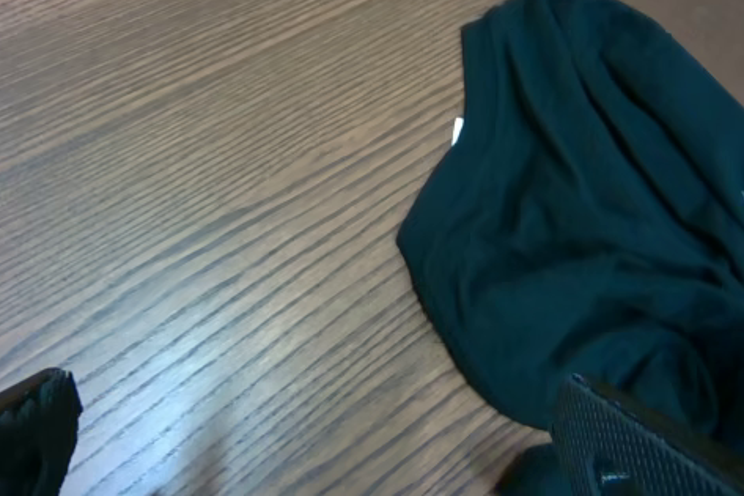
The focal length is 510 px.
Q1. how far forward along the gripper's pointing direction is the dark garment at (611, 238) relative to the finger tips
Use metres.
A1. ~0.172 m

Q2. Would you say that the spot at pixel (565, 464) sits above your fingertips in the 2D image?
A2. no

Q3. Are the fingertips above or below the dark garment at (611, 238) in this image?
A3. below

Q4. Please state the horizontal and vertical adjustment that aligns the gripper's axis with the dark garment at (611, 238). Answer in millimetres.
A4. 159 mm to the right, then 56 mm down

